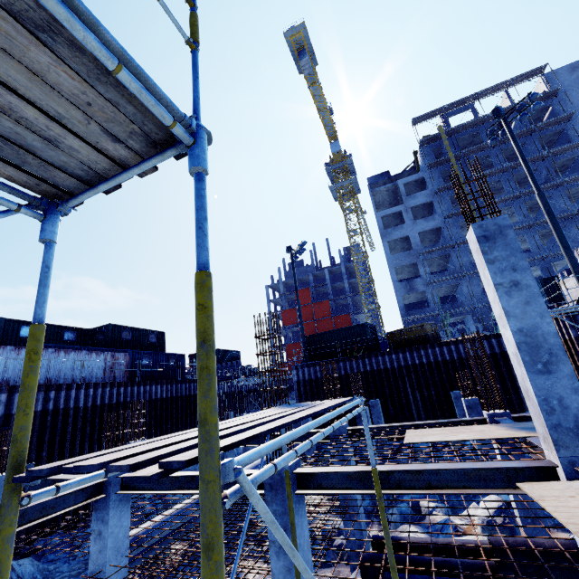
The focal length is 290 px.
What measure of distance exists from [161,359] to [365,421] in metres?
24.1

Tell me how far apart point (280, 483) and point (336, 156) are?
6378 centimetres

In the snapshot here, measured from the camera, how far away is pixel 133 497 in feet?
42.2

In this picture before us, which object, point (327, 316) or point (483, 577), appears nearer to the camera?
point (483, 577)

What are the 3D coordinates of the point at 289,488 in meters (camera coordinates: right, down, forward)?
(0.01, 3.38, 4.92)

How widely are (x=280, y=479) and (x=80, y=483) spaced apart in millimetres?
4566

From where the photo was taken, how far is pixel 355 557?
29.9 feet

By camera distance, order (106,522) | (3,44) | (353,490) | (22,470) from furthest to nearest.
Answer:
(106,522)
(353,490)
(22,470)
(3,44)

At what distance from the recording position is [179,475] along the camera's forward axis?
22.4 ft

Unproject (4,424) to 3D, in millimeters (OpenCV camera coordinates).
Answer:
(-12884, 6125, 13109)

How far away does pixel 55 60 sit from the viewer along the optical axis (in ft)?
4.73

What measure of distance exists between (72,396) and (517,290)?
65.6 ft

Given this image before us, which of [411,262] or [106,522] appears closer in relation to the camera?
[106,522]

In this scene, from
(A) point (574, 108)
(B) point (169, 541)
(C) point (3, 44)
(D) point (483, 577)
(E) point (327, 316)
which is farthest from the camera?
(E) point (327, 316)

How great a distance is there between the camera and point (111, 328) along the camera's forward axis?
2423 centimetres

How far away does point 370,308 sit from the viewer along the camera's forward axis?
5166cm

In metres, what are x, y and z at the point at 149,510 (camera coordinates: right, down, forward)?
(-7.07, 11.19, 14.65)

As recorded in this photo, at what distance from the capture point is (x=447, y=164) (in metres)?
39.4

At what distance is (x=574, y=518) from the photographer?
2.90m

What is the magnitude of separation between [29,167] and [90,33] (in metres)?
1.28

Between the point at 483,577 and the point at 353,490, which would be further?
the point at 483,577

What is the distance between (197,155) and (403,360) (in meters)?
22.3

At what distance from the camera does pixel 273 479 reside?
5840 millimetres
